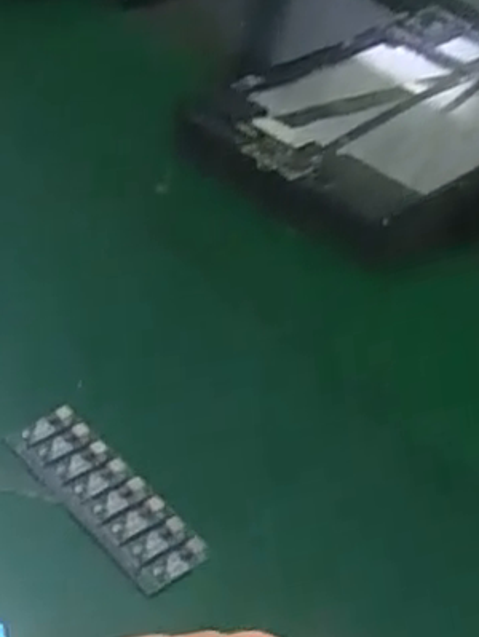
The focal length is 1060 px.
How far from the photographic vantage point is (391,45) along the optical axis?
66.7cm

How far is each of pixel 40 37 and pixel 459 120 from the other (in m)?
0.356

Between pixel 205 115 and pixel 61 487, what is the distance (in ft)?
0.861

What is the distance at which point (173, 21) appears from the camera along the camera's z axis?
833 millimetres

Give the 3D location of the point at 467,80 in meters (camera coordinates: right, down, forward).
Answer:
(0.135, -0.140, 0.640)

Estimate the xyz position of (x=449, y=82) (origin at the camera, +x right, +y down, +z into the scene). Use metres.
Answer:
(0.124, -0.139, 0.639)

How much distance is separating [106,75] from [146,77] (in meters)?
0.031

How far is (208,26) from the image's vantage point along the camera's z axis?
2.763ft

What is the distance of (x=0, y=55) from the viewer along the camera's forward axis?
2.734 feet

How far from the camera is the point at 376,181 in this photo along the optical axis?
1.756 ft

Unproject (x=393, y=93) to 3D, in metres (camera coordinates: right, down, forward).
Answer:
(0.088, -0.128, 0.618)

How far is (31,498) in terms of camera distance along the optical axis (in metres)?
0.389

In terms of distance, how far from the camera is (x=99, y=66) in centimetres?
84.5

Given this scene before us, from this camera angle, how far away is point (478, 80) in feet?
2.101

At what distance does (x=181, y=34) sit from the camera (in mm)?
841
